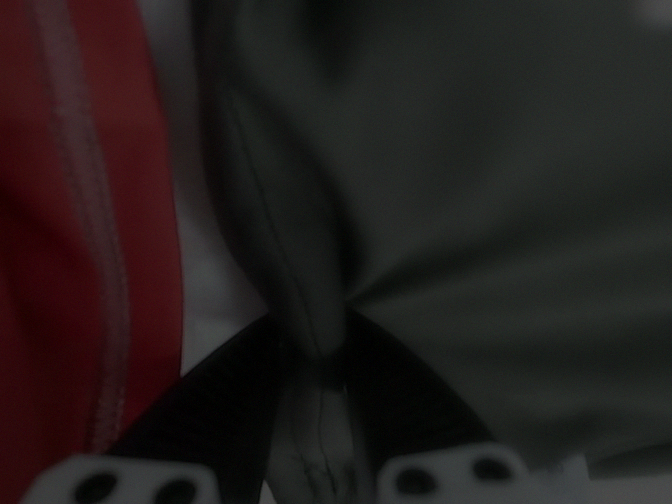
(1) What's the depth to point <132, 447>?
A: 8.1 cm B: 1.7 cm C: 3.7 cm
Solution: A: 8.1 cm
